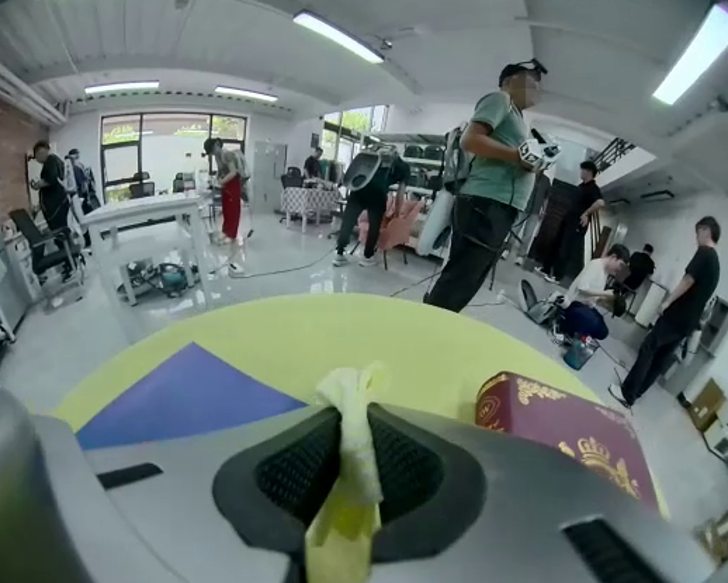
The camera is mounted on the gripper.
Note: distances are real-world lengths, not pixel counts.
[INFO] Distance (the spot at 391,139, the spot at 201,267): 375.1cm
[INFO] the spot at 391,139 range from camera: 336.0cm
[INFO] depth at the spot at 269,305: 25.0cm
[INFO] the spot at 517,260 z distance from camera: 331.3cm
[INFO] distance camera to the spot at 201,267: 103.4cm
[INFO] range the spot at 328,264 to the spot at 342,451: 249.7cm
